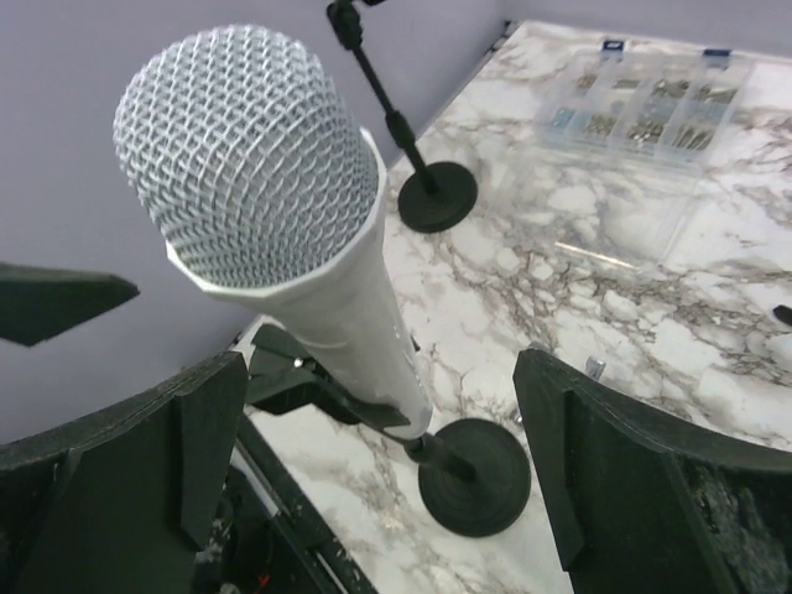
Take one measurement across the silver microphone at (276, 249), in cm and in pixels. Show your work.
Physical size ≈ 4.2 cm
Edge pixels: (202, 290), (385, 192)
Apparent size = √((385 - 202)² + (290 - 192)²) = 208 px
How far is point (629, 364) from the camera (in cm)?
45.7
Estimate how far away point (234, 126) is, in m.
0.076
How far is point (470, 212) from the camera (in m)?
0.619
